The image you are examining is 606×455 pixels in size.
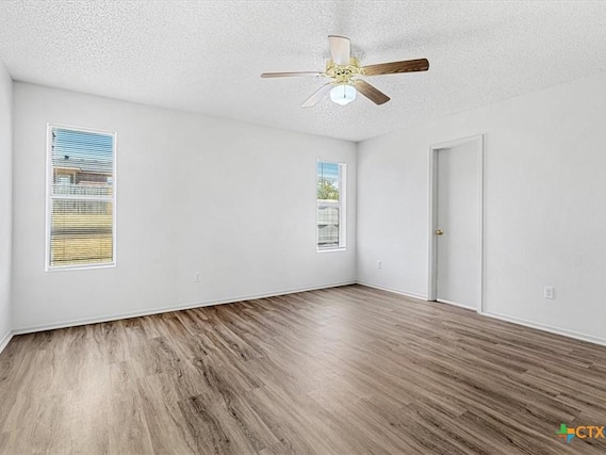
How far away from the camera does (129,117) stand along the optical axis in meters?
3.92

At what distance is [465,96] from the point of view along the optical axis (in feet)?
12.0

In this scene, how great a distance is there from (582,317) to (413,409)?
2.39 meters

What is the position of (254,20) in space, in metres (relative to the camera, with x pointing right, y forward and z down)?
(-0.34, 2.29, -1.45)

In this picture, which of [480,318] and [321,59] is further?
[480,318]

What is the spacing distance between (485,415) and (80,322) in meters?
3.96

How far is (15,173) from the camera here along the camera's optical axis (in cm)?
334

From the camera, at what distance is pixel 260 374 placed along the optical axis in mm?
2485

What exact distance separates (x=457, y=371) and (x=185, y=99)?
154 inches

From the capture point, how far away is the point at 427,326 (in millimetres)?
3576

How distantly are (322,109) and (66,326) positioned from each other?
3.85 metres

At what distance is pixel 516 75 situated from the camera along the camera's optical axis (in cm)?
310

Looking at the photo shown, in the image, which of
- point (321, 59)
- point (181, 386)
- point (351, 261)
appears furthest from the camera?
point (351, 261)

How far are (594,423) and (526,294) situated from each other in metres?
1.96

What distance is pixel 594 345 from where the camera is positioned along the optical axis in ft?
9.88

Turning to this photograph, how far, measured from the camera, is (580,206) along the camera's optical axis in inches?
125

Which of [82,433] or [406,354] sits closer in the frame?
[82,433]

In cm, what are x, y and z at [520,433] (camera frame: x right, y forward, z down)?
(120, 178, 113)

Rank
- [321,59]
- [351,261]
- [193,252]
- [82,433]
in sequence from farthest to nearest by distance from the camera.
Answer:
[351,261] > [193,252] > [321,59] > [82,433]

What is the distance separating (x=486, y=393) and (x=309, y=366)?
4.16 feet

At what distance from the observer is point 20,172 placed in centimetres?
336

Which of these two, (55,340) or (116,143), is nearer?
(55,340)

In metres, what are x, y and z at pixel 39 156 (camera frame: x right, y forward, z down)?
(-2.77, 3.46, -0.75)
